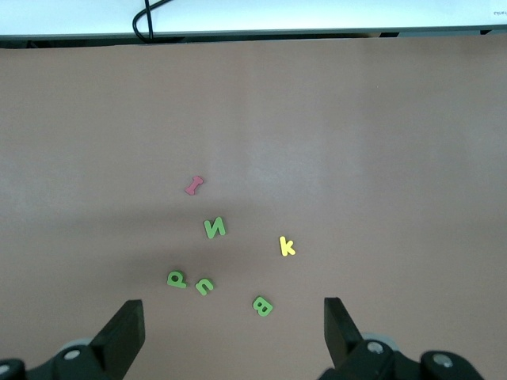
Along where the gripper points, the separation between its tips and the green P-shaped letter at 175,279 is 33.6 centimeters.
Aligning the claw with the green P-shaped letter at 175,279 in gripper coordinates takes 11.9 centimeters to the left and 12.7 centimeters down.
